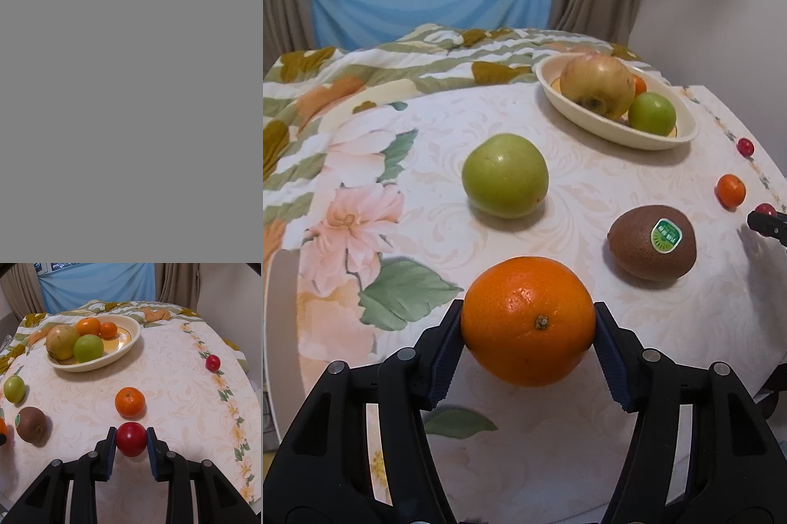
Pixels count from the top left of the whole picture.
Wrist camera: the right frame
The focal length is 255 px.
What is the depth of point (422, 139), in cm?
21.0
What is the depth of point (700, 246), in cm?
18.4
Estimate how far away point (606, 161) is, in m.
0.216
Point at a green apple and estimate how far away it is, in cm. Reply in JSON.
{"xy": [504, 174], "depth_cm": 14.1}
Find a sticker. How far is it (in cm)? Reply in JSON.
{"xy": [667, 235], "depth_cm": 13.5}
